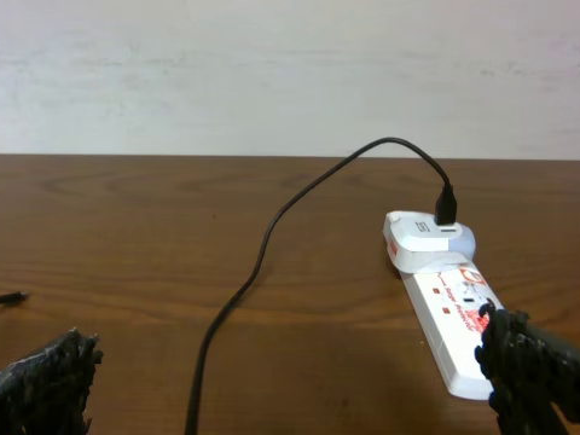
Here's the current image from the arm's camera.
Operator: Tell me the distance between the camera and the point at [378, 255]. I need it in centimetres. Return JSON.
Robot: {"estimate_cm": 40.5}
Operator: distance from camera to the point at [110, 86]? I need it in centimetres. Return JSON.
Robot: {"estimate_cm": 55.2}
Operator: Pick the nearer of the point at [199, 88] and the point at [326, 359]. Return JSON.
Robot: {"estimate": "point at [326, 359]"}
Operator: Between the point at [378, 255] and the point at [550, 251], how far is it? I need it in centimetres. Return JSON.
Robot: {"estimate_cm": 18.0}
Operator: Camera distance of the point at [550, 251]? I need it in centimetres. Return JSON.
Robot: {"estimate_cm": 41.7}
